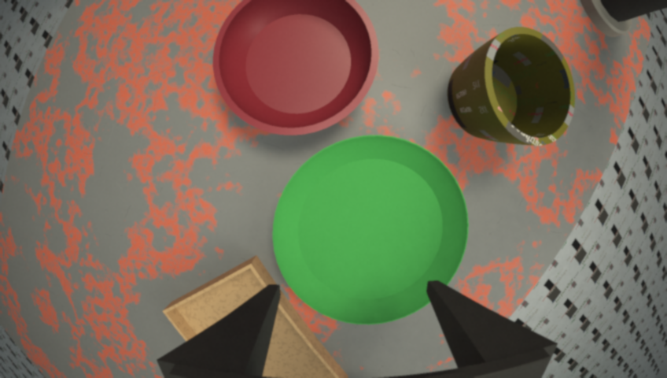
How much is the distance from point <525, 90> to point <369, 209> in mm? 165mm.
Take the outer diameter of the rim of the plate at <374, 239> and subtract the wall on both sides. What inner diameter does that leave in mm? 153mm.
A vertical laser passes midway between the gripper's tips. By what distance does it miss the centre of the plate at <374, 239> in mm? 21mm.
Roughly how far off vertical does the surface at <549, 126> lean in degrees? 1°.
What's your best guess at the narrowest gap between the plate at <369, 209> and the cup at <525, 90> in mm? 34mm.
